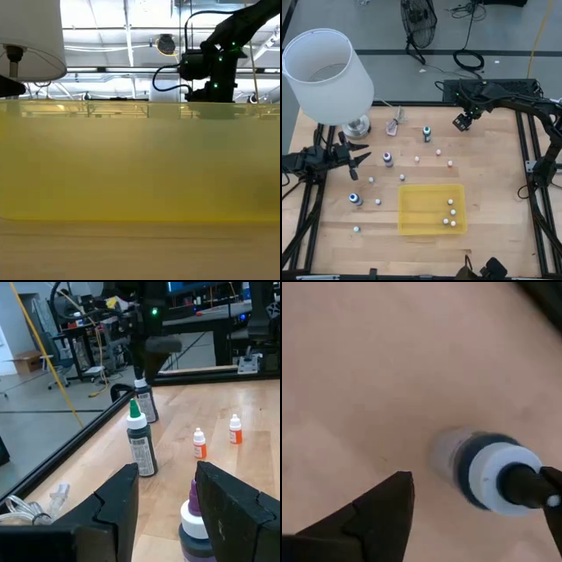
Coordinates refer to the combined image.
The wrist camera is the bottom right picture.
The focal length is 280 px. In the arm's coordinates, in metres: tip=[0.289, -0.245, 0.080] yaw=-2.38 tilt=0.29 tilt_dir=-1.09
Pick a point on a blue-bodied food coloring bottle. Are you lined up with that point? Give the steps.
Blue-bodied food coloring bottle: pixel (489, 469)
Where the gripper would land: (477, 477)
Error right in the picture ≈ 0.003 m
Error up in the picture ≈ 0.005 m
Picture right, in the arm's axes = (cos(yaw), sin(yaw)) = (cos(-2.38), sin(-2.38)) = (-0.724, -0.690)
Picture up, in the arm's axes = (-sin(yaw), cos(yaw)) = (0.690, -0.724)
Move = error right × picture right + error up × picture up = 0.003 × (-0.724, -0.690) + 0.005 × (0.690, -0.724) = (0.001, -0.006) m
New position = tip + move = (0.289, -0.245) + (0.001, -0.006) = (0.290, -0.251) m
Distance to move = √(0.001² + (-0.006)²) = 0.006 m
Lined up (within 0.02 m)? 0.006 < 0.02, so yes
